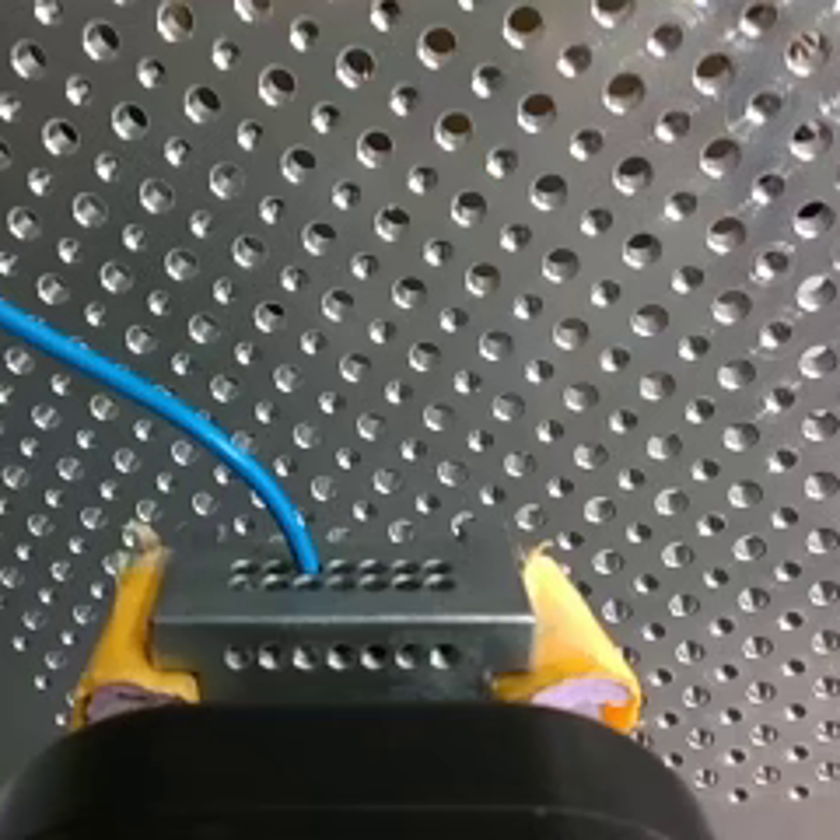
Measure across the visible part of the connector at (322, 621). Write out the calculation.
Actual span: about 4.0 cm
Opposite edges: (155, 630), (529, 610)
Span in the image = sqrt((529 - 155)^2 + (630 - 610)^2) = 375 px
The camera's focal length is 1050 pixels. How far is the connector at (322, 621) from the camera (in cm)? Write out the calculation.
Depth = focal length * actual span / span in the image = 1050 * 4.0 / 375 = 11.2 cm
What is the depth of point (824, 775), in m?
0.362
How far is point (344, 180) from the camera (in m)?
0.270
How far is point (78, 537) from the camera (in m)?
0.354
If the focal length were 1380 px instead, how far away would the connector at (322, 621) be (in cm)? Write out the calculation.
Depth = focal length * actual span / span in the image = 1380 * 4.0 / 375 = 14.7 cm
